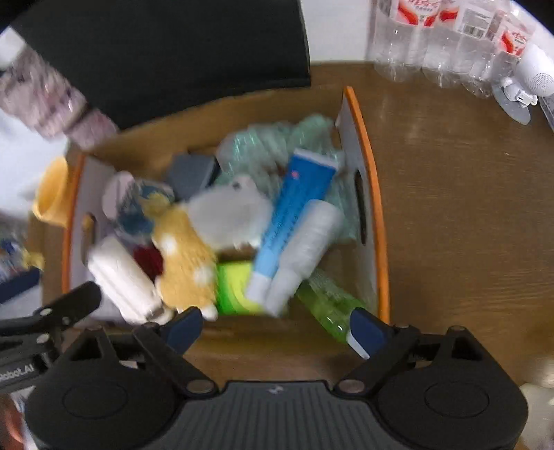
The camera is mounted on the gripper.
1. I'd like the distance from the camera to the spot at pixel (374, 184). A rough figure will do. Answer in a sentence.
I'd say 18 cm.
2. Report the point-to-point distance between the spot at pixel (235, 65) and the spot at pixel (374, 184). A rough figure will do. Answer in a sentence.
My estimate is 17 cm.
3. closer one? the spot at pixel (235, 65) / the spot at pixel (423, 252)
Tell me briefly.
The spot at pixel (235, 65), by the look of it.
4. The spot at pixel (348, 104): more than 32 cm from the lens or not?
no
